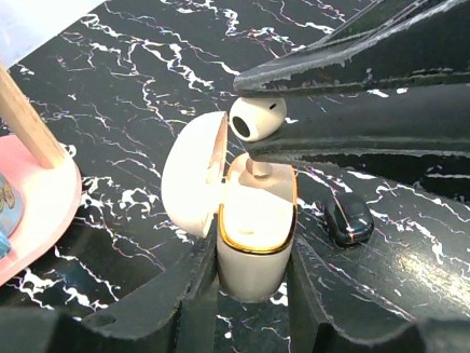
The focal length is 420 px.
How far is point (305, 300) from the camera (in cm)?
9.1
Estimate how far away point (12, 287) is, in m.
0.42
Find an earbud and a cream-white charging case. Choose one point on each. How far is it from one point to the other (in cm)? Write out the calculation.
Earbud: at (257, 119), depth ≈ 12.5 cm
Cream-white charging case: at (253, 207), depth ≈ 12.5 cm
Difference across the image ≈ 2.6 cm
Depth difference = 12.5 − 12.5 = 0.0 cm
Straight-line distance = √(difference across the image² + depth difference²) = √(2.6² + 0.0²) = 2.6 cm
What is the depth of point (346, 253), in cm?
42.2
